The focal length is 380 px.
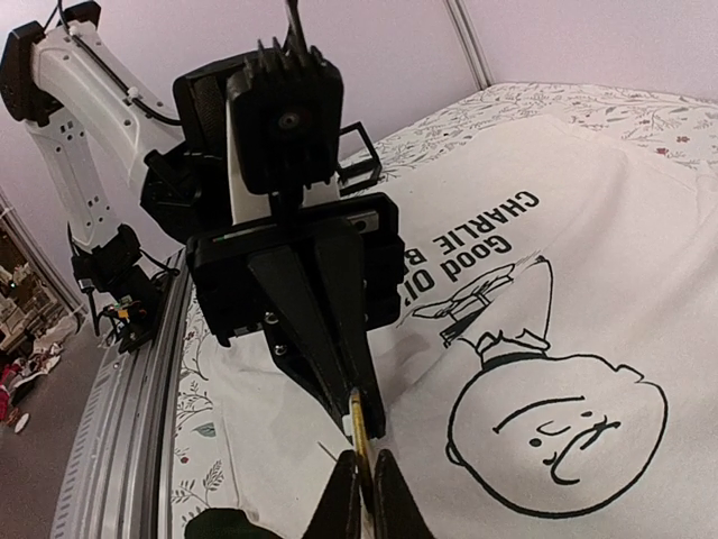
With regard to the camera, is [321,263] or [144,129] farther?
[144,129]

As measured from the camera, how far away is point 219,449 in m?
0.242

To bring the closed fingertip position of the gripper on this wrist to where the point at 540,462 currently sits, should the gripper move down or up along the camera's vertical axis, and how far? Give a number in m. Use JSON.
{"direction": "down", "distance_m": 0.036}

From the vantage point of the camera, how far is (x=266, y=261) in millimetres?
148

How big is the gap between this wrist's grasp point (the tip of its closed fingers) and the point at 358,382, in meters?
0.035

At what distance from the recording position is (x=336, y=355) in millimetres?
131

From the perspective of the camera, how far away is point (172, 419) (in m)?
0.292

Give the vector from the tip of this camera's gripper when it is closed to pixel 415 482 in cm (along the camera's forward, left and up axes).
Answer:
(7.5, -2.6, -5.3)

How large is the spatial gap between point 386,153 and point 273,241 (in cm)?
50.3

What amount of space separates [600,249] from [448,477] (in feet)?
0.605

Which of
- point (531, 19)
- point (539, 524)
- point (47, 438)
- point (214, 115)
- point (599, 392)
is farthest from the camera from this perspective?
point (531, 19)

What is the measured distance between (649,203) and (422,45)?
62.8cm

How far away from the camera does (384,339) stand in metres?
0.265

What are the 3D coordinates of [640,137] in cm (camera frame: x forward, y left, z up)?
(32.6, -30.6, 14.3)

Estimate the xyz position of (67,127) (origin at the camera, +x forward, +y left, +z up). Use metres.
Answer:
(0.315, 0.321, 0.154)

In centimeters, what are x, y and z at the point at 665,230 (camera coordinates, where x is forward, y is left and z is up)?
(21.3, -21.8, 2.7)

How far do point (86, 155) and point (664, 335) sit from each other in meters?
0.550

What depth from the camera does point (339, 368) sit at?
0.419 ft

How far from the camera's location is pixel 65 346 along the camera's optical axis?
0.609 meters

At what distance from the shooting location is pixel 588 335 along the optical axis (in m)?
0.188

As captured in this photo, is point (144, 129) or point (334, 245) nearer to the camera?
point (334, 245)

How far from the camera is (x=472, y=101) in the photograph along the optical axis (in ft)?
2.238

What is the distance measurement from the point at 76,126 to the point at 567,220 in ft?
1.639

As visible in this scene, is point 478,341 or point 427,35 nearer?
point 478,341

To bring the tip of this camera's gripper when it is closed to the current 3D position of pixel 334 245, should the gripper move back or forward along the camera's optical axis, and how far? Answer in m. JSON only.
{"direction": "forward", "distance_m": 0.062}

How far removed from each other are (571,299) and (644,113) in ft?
1.121

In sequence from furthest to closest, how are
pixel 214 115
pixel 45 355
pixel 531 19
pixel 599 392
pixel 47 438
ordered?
pixel 45 355
pixel 531 19
pixel 47 438
pixel 214 115
pixel 599 392
